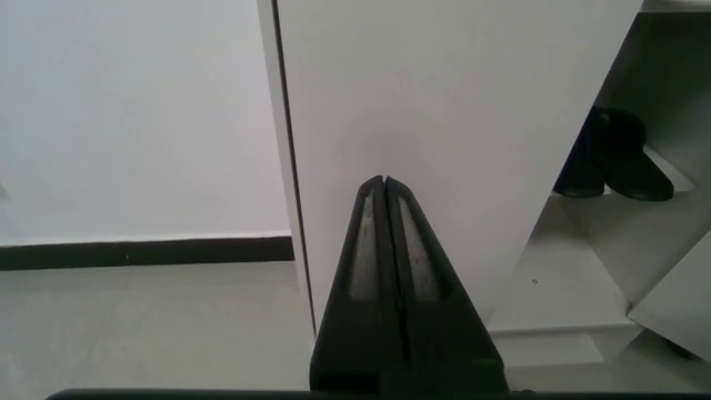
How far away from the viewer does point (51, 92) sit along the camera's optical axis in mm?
575

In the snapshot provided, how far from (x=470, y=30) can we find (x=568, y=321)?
20.65 inches

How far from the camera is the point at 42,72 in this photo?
55.5 centimetres

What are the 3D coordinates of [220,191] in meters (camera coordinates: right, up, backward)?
(-0.263, 0.026, -0.717)

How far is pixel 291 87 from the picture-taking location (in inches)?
10.76

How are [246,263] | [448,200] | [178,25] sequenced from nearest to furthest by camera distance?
[448,200]
[178,25]
[246,263]

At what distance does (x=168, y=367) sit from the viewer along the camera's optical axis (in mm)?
677

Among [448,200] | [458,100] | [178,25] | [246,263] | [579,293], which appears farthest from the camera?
[246,263]

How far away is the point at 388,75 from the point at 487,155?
0.124 metres

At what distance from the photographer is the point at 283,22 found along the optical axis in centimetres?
24.4

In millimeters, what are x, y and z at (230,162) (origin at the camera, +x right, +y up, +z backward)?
(-229, 78, -675)

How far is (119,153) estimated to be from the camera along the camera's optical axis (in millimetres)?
653

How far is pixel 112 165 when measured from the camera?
666mm

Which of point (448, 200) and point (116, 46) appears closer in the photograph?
point (448, 200)

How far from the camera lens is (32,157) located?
64.7 cm

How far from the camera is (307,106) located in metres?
0.285

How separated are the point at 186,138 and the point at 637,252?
0.774 meters

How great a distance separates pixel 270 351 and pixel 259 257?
0.213 meters

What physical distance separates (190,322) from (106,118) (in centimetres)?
41.4

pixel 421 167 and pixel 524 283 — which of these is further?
pixel 524 283

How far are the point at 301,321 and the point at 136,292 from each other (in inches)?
14.53

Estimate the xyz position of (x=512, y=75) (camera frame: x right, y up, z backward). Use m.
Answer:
(0.124, 0.101, -0.284)

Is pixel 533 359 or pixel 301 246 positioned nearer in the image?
pixel 301 246
